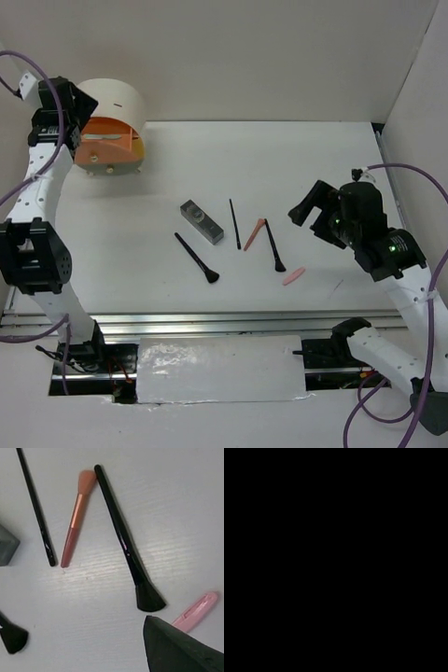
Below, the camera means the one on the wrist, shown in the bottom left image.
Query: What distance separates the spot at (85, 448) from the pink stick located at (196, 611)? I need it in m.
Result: Roughly 0.221 m.
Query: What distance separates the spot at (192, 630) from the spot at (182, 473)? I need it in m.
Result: Roughly 0.160 m.
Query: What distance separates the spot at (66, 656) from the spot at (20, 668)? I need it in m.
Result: Roughly 0.078 m.
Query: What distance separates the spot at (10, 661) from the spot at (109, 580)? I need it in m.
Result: Roughly 0.186 m.
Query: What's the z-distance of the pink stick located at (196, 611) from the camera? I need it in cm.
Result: Roughly 35.6 cm from the viewpoint.
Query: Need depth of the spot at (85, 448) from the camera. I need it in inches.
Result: Roughly 15.8 in from the viewpoint.
